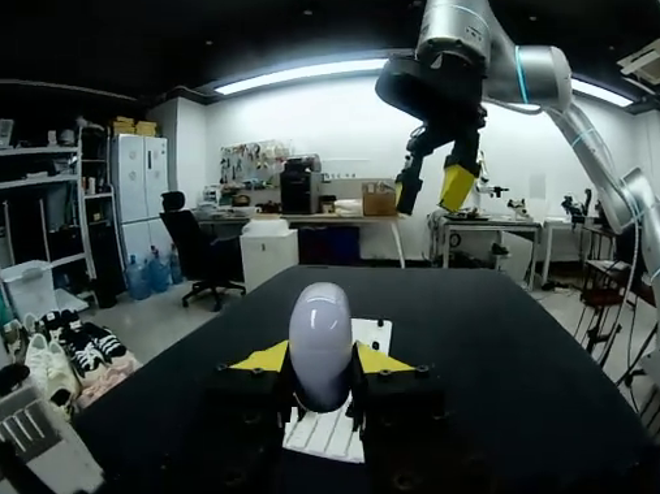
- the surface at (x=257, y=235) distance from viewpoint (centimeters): 236.7
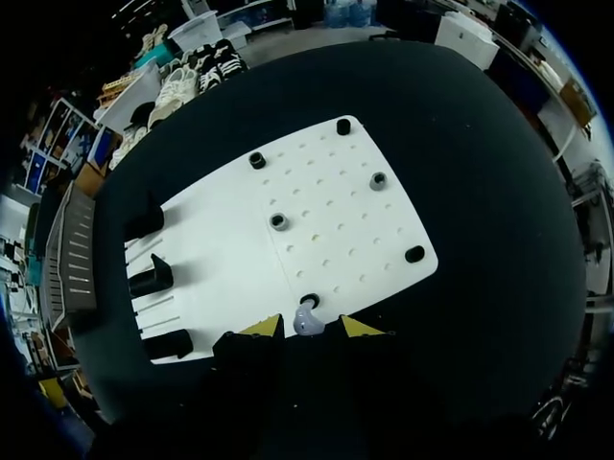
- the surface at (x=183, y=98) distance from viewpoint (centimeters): 49.3
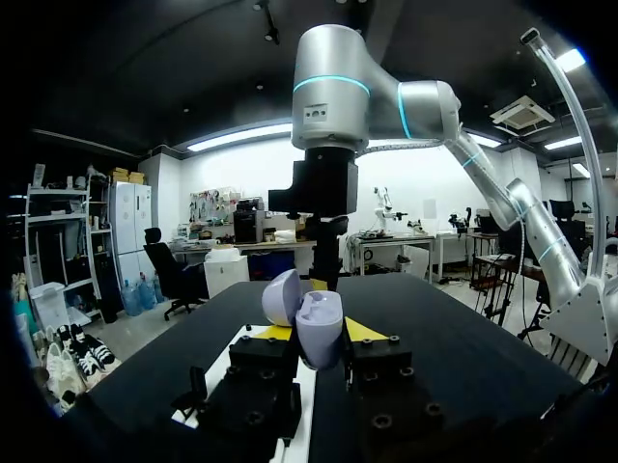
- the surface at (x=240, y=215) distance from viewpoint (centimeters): 263.6
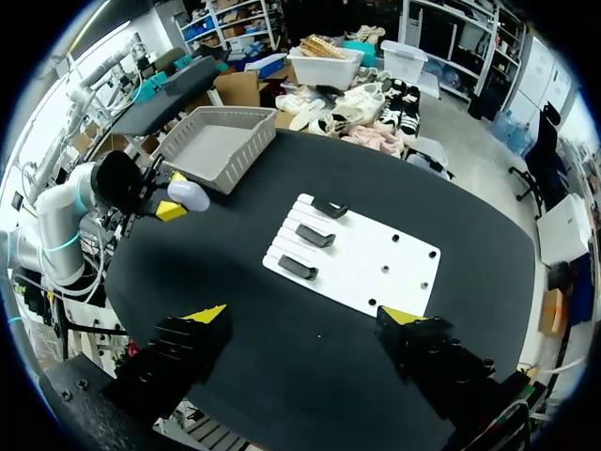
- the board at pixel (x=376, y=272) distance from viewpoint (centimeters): 31.6
